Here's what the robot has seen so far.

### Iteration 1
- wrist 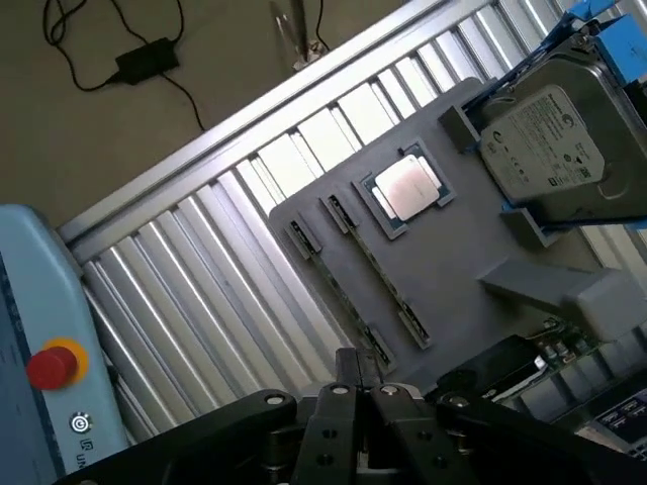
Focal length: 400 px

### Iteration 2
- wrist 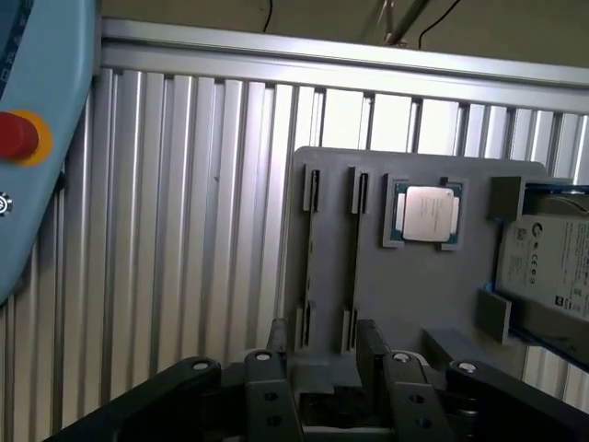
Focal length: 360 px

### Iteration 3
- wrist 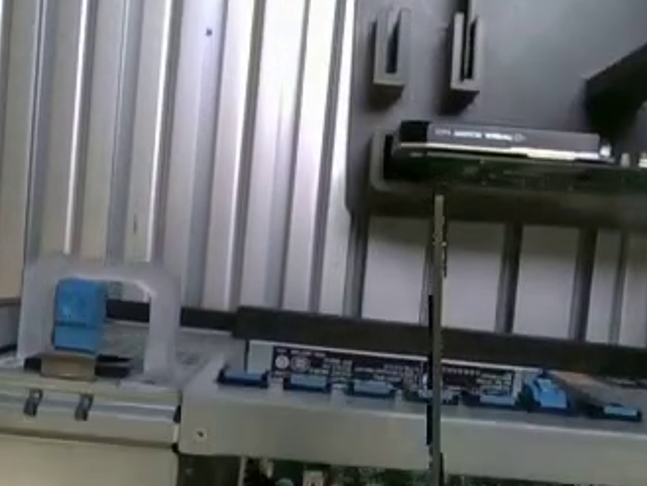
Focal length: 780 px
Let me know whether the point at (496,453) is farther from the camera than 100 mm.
Yes
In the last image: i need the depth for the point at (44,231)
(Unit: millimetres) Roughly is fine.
Approximately 387 mm.
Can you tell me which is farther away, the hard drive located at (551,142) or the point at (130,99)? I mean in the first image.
Farther: the point at (130,99)
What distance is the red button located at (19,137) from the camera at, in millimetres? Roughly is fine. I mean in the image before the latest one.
Approximately 226 mm.
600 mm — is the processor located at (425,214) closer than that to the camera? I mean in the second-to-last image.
Yes
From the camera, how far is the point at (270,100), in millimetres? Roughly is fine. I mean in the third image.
The camera is 393 mm from the point at (270,100).
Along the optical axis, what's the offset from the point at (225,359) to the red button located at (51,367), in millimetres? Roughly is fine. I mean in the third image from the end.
Something like -63 mm.
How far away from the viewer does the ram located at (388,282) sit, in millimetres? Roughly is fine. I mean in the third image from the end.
It's about 321 mm away.
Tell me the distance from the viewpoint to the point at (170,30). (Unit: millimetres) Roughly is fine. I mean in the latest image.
Estimated at 393 mm.
